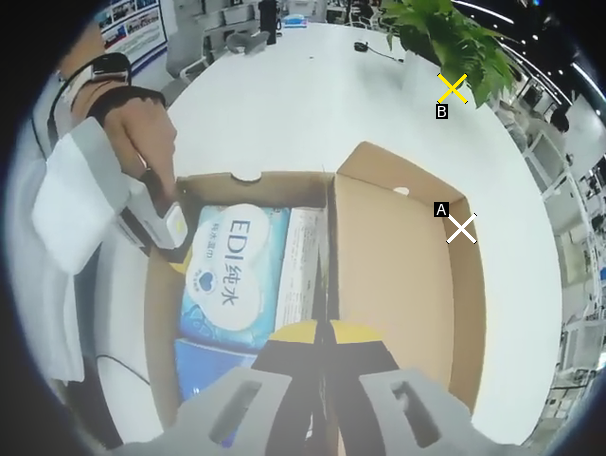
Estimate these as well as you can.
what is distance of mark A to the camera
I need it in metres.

0.182m.

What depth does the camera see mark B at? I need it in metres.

0.275m.

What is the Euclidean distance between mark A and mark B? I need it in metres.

0.349m.

